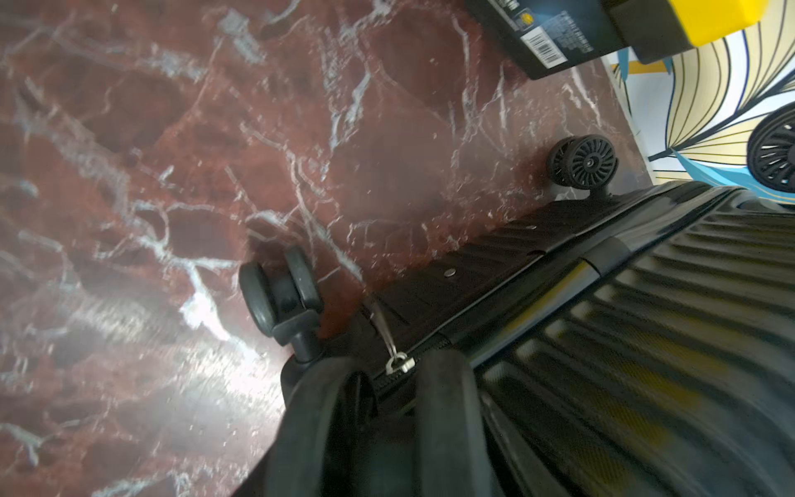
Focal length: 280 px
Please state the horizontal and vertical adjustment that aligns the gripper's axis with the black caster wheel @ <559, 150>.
To line the gripper up with the black caster wheel @ <559, 150> in its own frame, it should move 0.182 m to the right and 0.037 m up.
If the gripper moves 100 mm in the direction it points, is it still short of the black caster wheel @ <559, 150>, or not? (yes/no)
yes
